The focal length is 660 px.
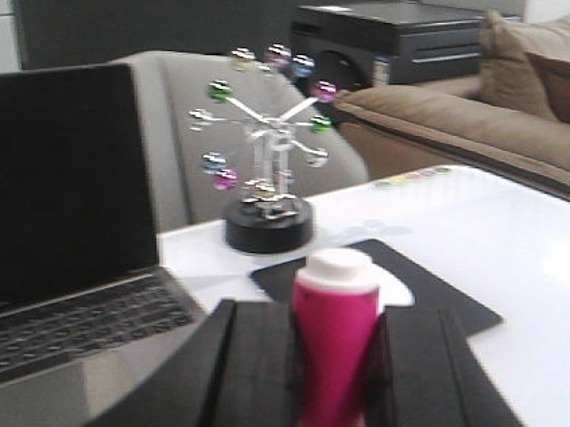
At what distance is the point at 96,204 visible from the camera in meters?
0.64

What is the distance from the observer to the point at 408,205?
2.786ft

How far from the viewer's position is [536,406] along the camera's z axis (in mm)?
484

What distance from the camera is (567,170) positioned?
4.143 feet

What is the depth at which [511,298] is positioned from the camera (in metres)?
0.63

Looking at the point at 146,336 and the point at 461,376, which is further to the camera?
the point at 146,336

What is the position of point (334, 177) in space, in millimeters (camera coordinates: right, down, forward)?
(73, -53, 960)

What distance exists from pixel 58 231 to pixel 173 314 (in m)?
0.13

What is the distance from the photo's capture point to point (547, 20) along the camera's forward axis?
201.3 cm

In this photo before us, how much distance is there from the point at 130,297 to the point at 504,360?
1.115ft

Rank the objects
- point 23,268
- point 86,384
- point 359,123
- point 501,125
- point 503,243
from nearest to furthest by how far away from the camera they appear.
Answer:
point 86,384 → point 23,268 → point 503,243 → point 501,125 → point 359,123

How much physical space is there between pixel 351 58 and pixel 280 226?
148.2 centimetres

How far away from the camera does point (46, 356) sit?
0.55 meters

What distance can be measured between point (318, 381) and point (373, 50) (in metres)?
1.98

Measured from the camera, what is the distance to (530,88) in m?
1.67

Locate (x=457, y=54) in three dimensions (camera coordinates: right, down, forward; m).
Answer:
(0.537, -0.496, 2.022)

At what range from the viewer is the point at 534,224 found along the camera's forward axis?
78.7 cm

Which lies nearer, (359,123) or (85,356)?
(85,356)

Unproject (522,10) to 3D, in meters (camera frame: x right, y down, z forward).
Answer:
(0.734, -0.631, 1.997)

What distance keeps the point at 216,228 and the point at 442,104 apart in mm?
966

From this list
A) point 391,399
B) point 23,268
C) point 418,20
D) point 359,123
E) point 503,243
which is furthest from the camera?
point 418,20
